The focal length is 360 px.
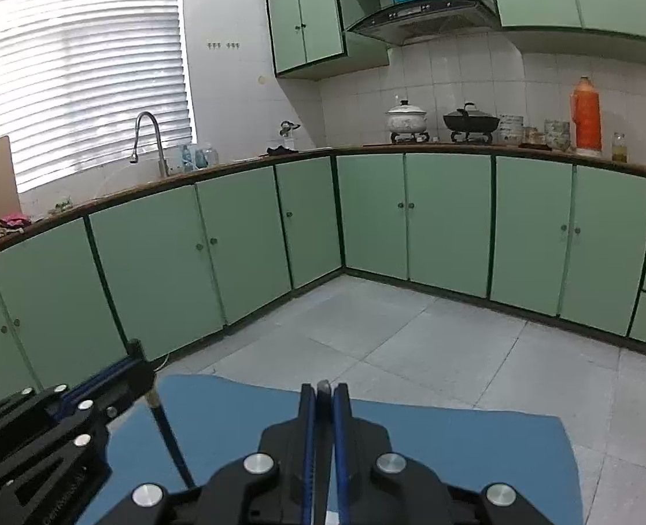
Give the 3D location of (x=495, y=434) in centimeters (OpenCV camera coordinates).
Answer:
(20.0, 19.2, 33.9)

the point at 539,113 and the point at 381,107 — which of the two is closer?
the point at 539,113

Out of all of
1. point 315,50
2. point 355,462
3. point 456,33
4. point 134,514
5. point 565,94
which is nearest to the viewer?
point 134,514

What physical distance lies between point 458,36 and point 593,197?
4.152ft

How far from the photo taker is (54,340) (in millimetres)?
1068

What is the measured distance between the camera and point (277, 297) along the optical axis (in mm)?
1867

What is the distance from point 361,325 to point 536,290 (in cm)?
84.3

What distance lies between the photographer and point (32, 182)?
1.296 metres

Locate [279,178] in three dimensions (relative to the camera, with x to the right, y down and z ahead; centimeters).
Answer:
(-22.1, -42.8, 176.5)

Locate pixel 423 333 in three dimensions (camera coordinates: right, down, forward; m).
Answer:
(0.438, 0.304, 1.488)

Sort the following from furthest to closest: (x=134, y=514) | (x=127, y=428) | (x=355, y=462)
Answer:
(x=127, y=428)
(x=355, y=462)
(x=134, y=514)

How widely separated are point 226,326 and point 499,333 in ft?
4.147

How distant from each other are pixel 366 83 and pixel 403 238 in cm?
121.4

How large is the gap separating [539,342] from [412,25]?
5.678 ft

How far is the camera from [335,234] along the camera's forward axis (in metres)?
2.138

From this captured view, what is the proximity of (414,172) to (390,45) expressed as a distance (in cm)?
105.6

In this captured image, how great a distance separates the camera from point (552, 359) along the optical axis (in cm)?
117.3

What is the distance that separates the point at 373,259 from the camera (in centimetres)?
205.7

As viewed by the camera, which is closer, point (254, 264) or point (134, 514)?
point (134, 514)

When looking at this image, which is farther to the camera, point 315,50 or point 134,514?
point 315,50

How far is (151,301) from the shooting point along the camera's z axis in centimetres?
136.7

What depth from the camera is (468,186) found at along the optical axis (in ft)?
4.921

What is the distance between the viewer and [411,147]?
1645 mm
